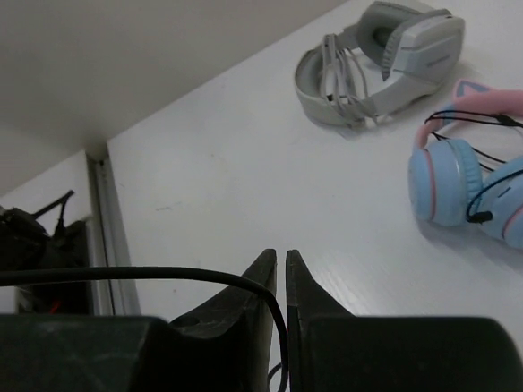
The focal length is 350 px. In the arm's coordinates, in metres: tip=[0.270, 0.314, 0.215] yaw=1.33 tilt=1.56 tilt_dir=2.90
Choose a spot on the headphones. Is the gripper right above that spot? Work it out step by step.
Headphones: pixel (413, 39)
Going straight down, the gripper lands at: (357, 377)
Gap right in the image: about 0.117 m
Gap up in the image: about 0.326 m
Image right, in the arm's axes = (cos(yaw), sin(yaw)) = (cos(1.33), sin(1.33)) = (0.238, 0.971)
Image up, in the arm's axes = (-sin(yaw), cos(yaw)) = (-0.971, 0.238)
Move = gap right * image right + gap up * image up = 0.117 * (0.238, 0.971) + 0.326 * (-0.971, 0.238) = (-0.289, 0.191) m
Goal = tip + move = (0.270, 0.314) + (-0.289, 0.191) = (-0.019, 0.505) m
Distance to move = sqrt((-0.289)^2 + 0.191^2) = 0.346 m
Lined up (within 0.02 m)? 0.346 >= 0.02, so no
